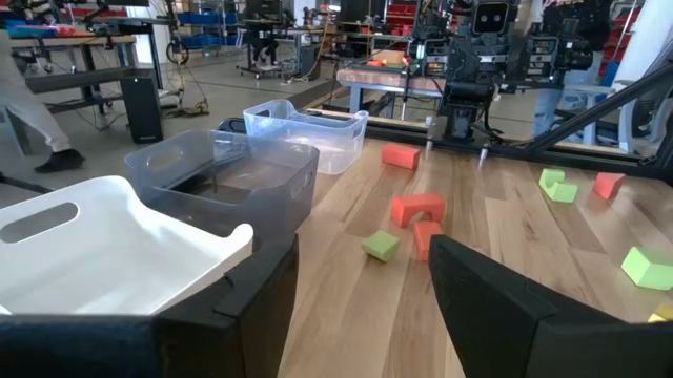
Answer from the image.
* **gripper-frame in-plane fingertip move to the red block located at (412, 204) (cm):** 8.1 right, then 10.5 down
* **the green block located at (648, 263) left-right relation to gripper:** right
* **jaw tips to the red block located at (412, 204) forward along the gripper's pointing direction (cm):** 30.2
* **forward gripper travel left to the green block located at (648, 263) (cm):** 20.3
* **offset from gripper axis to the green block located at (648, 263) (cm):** 30.5 right, then 13.0 down
